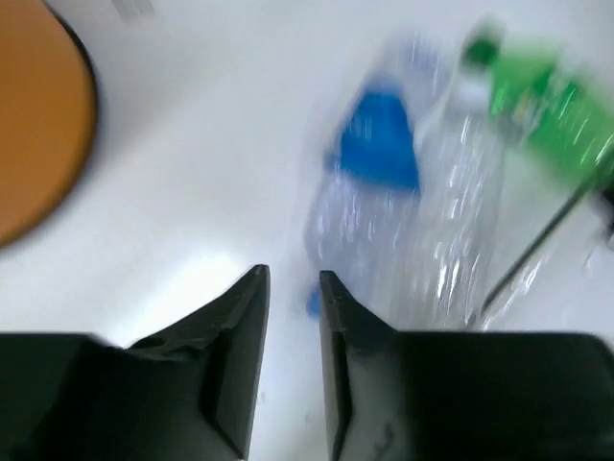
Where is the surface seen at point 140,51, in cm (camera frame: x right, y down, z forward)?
(-14.4, -15.8, 32.4)

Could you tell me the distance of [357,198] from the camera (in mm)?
325

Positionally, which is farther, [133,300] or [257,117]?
[257,117]

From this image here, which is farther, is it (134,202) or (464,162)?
(464,162)

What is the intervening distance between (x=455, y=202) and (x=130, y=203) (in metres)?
0.28

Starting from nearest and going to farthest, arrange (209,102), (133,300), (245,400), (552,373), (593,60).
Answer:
(552,373) → (245,400) → (133,300) → (209,102) → (593,60)

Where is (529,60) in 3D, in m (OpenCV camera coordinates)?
(0.199, -0.155, 0.333)

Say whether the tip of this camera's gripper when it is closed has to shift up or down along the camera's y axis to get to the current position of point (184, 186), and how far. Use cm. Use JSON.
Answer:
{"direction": "up", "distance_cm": 5.6}

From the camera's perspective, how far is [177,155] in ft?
1.04

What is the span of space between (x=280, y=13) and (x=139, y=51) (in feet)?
0.42

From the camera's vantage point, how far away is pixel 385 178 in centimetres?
27.6

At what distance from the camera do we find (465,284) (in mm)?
324

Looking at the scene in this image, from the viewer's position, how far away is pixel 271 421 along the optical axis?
0.30 m

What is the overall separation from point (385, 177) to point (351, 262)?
3.16 inches

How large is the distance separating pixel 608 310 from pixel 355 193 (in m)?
0.25

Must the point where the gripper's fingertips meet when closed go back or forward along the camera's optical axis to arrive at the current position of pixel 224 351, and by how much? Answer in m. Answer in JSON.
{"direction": "back", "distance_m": 0.074}

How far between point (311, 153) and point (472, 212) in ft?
0.50

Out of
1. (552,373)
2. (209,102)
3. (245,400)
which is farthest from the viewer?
(209,102)

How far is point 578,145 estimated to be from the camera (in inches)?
11.99

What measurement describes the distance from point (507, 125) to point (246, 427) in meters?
0.32

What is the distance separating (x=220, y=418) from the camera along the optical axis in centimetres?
7.3

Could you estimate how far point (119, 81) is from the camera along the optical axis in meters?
0.32

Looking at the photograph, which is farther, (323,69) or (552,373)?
(323,69)

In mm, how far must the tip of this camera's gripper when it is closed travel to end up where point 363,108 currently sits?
179

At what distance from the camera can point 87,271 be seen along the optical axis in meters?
0.30

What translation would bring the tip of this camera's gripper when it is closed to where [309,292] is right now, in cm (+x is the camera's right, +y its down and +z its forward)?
(0.8, 3.1, 16.2)

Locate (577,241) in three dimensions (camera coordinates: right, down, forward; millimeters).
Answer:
(243, 7, 336)
